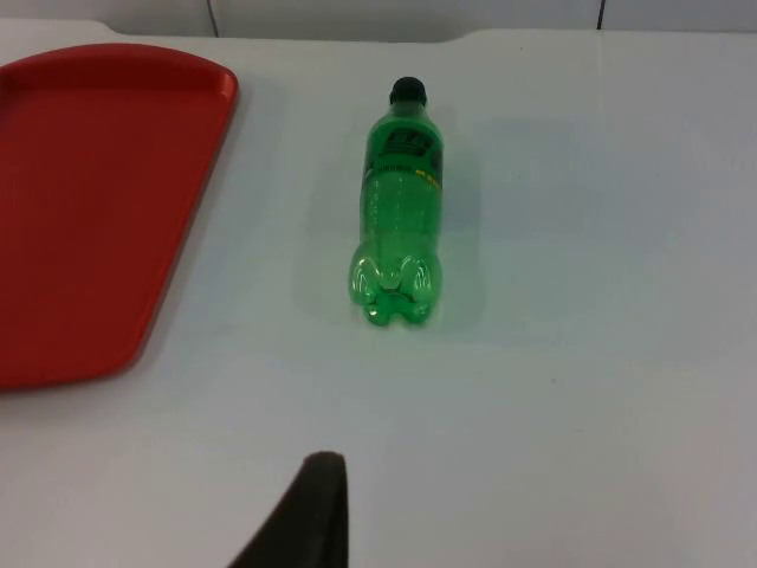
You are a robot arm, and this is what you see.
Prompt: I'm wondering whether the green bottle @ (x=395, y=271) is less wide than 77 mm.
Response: yes

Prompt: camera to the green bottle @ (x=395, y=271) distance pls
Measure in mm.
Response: about 454 mm

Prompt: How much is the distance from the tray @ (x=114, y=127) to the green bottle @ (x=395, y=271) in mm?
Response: about 348 mm

